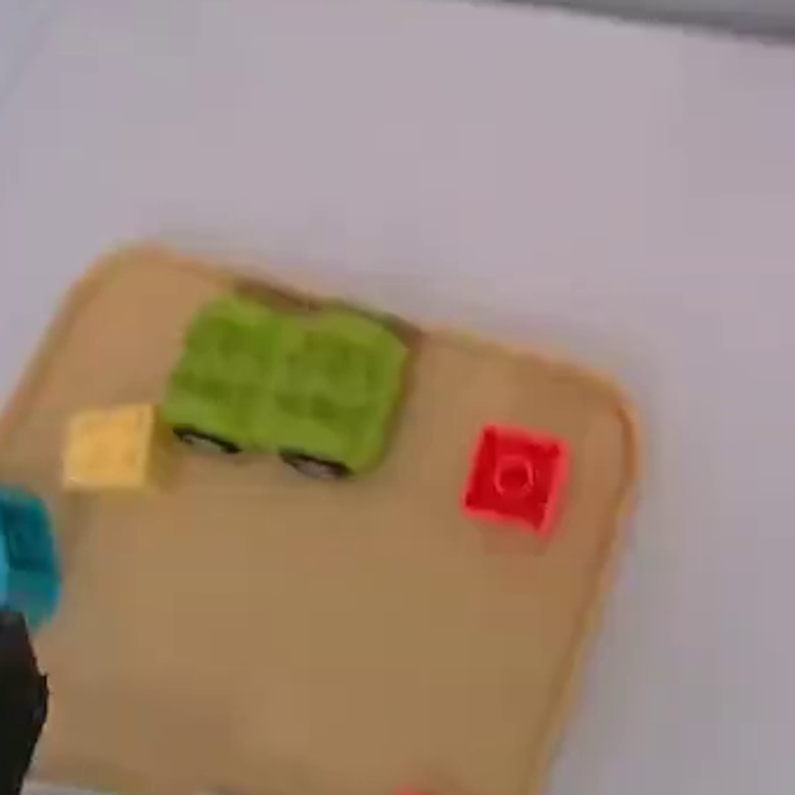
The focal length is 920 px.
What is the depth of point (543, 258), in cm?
38.4
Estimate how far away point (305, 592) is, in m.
0.348
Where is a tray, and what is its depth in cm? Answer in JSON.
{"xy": [344, 618], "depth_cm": 34.0}
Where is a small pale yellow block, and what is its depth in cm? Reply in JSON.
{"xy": [113, 447], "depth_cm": 37.1}
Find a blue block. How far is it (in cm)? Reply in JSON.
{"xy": [3, 548], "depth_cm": 35.4}
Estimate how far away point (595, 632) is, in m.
0.320
